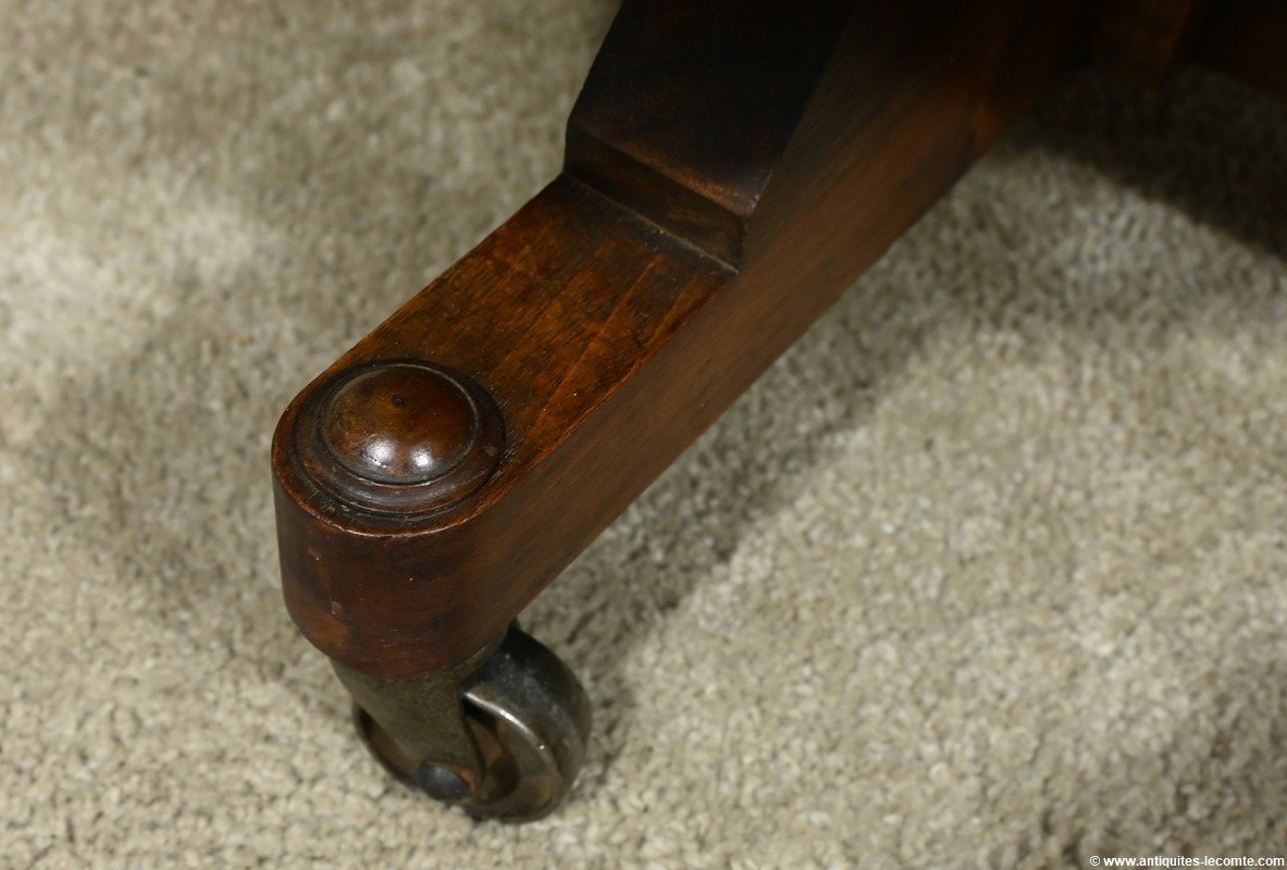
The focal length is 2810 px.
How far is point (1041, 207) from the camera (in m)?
0.795
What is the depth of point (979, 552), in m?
0.706
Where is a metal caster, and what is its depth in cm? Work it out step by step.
Pixel: (480, 730)
Opposite edges: (354, 720), (589, 735)
Apparent span = √((589 − 354)² + (735 − 720)²) = 235 px
Real span ≈ 5.2 cm
Depth = focal length × real span / apparent span = 2810 × 5.2 / 235 = 62.2 cm
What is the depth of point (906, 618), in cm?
69.2
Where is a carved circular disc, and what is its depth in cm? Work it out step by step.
Pixel: (400, 436)
Opposite edges: (300, 436), (504, 436)
Apparent span = 504 − 300 = 204 px
Real span ≈ 4.1 cm
Depth = focal length × real span / apparent span = 2810 × 4.1 / 204 = 56.5 cm
